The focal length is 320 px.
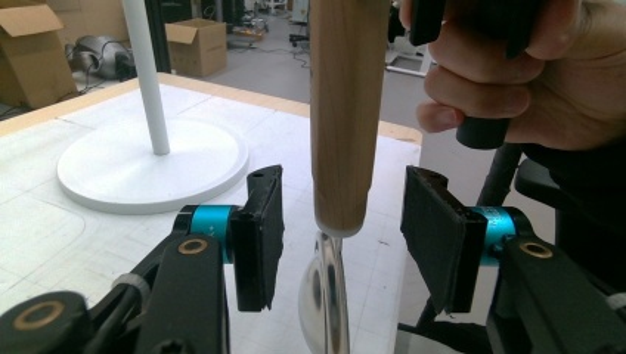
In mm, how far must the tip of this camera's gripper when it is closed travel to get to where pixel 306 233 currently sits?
204

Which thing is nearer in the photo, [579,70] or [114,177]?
[579,70]

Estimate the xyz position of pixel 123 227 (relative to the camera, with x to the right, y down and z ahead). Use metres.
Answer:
(-0.175, 0.047, 0.293)

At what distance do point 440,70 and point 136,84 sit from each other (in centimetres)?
59.5

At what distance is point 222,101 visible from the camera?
561 mm

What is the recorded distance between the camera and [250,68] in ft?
9.319

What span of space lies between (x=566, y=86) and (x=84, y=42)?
108.29 inches

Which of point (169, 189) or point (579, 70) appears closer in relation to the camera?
point (579, 70)

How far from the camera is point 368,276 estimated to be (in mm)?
275

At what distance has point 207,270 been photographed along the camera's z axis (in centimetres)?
6.1

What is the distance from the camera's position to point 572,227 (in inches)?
13.54

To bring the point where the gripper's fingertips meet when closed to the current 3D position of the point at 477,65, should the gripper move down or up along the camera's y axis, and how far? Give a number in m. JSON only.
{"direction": "up", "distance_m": 0.057}

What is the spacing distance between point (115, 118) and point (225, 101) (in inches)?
6.76

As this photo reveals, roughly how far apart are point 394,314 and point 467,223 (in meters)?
0.202

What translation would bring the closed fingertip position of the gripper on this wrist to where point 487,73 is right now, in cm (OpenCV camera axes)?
(6.7, -5.3, 2.6)

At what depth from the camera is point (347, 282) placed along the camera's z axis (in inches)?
10.57

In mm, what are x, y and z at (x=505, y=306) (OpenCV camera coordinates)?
(43, 29, 71)

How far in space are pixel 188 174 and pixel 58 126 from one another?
236 millimetres

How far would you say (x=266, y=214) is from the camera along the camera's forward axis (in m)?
0.080

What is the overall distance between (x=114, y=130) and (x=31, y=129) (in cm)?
11.5

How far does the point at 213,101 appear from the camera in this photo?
1.832ft

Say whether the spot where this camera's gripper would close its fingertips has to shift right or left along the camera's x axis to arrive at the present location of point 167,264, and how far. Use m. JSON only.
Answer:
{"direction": "left", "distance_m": 0.038}

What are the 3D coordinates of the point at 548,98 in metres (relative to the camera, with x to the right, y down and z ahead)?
(0.121, -0.041, 0.163)

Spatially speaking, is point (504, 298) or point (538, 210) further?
point (538, 210)

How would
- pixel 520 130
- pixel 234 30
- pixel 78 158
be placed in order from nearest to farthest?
pixel 520 130
pixel 78 158
pixel 234 30

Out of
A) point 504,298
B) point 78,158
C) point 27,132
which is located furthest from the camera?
point 27,132

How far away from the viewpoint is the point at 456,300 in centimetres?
7.7
